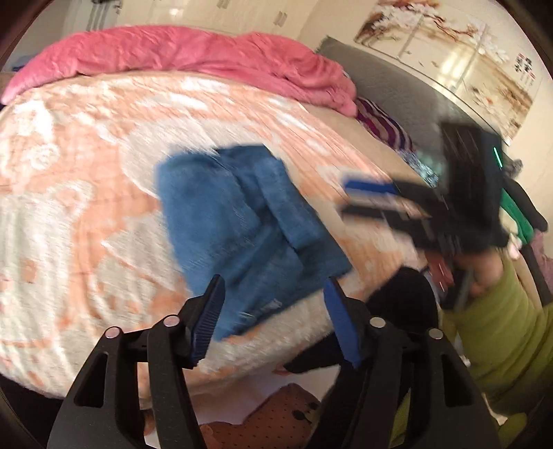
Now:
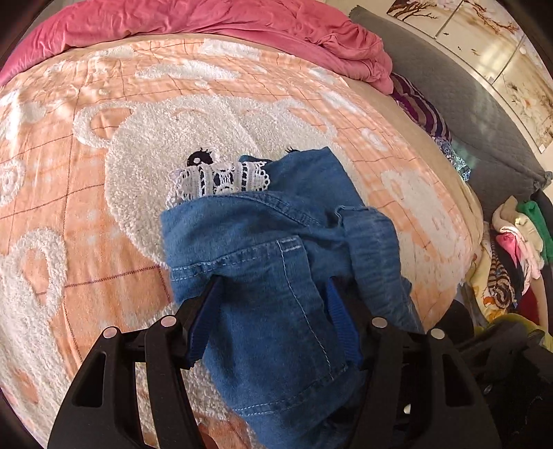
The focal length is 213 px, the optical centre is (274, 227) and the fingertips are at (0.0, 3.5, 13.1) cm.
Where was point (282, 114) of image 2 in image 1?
[239, 129]
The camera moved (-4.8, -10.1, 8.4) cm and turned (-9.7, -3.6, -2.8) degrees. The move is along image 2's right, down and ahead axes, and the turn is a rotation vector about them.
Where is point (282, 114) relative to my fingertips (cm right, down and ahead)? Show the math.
Match in image 1: (239, 129)
Lens distortion: large, but it mostly cancels out here
With the camera's turn undone = (239, 129) rotated by (9.7, 3.6, 2.8) degrees = (256, 81)
Disparity in y = 81 - 114 = -33 px
Pixels from centre = 81 - 227 = -146 px
Depth = (focal length * move down - pixels from centre * move ahead) / disparity = (213 * (-10.1) - (-146) * 8.4) / (-33) = (-2151.3 - (-1226.4)) / (-33) = -924.9 / (-33) = 28.0 cm
Right of the camera ~ 1.2 cm
Down from the camera ~ -16.7 cm
From the fingertips = (right, down, depth) - fingertips = (1.2, -16.7, 28.0) - (0.0, 3.5, 13.1) = (1.2, -20.2, 14.9) cm
If I closed now, would that point be between the fingertips? no
